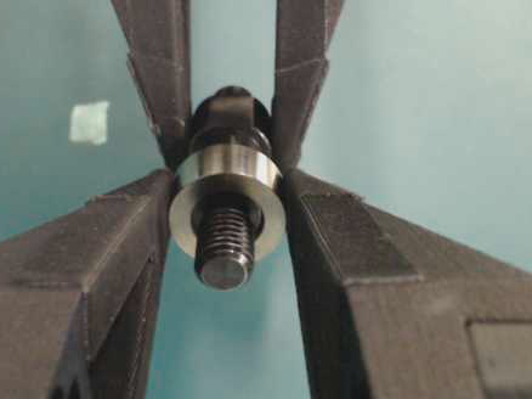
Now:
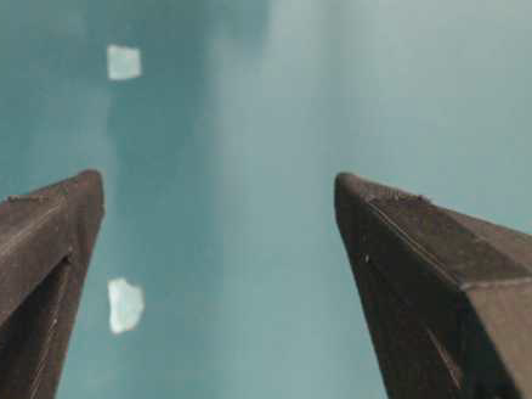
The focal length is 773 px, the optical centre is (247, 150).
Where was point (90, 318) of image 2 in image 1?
out of view
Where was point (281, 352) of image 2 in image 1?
out of view
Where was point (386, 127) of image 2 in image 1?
out of view
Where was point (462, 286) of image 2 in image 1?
on the gripper
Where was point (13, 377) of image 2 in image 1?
on the gripper
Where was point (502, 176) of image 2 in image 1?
out of view
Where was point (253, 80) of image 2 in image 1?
out of view
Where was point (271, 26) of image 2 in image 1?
[274, 346]
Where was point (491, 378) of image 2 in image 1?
on the gripper
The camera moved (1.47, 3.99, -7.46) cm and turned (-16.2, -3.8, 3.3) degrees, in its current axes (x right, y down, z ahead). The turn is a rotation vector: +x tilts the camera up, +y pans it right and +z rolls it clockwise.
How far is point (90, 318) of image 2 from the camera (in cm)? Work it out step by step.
In image 1: out of view, so can't triangulate
Depth ~ 26.8 cm
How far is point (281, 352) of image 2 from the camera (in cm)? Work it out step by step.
In image 1: out of view, so can't triangulate
Depth ~ 26.9 cm
